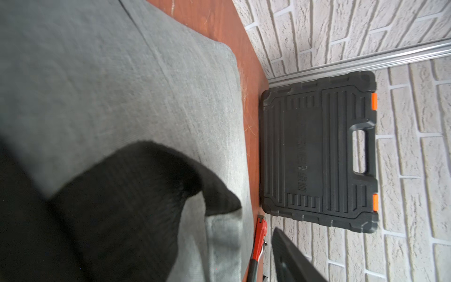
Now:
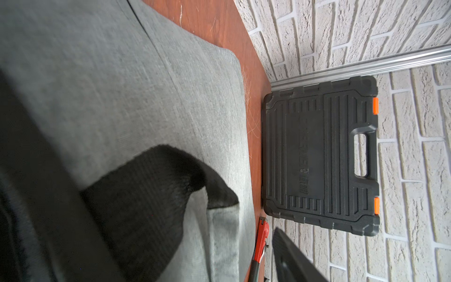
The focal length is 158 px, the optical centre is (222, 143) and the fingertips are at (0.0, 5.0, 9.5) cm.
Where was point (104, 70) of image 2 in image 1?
[79, 57]
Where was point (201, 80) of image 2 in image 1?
[196, 73]
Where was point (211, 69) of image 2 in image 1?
[206, 62]
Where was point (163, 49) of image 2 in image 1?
[151, 38]
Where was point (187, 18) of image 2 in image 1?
[180, 9]
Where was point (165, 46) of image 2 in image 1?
[154, 35]
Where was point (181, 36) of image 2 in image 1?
[172, 26]
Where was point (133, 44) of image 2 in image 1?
[116, 30]
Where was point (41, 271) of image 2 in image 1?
out of view
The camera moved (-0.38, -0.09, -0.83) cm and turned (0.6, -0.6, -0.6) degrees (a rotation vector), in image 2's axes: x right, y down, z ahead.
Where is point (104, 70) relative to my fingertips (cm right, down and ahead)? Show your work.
Same point in image 1: (79, 57)
Lens distortion: small
With the camera's turn undone = (79, 57) rotated by (-0.6, 0.6, 0.6) degrees = (84, 58)
Disparity in x = 84 - 104 = -20 px
Pixels from centre = 84 - 222 = -138 px
Depth = (focal length * move right - pixels from centre * move ahead) / disparity = (158 * (-0.38) - (-138) * (-0.83)) / (-20) = (-60.04 - 114.54) / (-20) = -174.58 / (-20) = 8.7 cm
Right of the camera ~ -6.6 cm
Down from the camera ~ -3.8 cm
Offset = (right, down, depth) - fingertips = (-6.6, -3.8, 8.7) - (0.0, 5.0, 9.5) = (-6.6, -8.8, -0.8) cm
Between the fingers? no
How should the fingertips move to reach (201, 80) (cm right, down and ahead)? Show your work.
Same point in image 1: (196, 73)
Lens distortion: small
With the camera's turn undone = (196, 73) rotated by (-0.6, 0.6, 0.6) degrees = (199, 75)
Disparity in y = 75 - 80 = -5 px, too small to triangulate
Estimated depth ~ 17.5 cm
Right of the camera ~ -2.3 cm
Down from the camera ~ -6.5 cm
Offset = (right, down, depth) - fingertips = (-2.3, -6.5, 17.5) - (0.0, 5.0, 9.5) = (-2.3, -11.5, 8.0) cm
Between the fingers? no
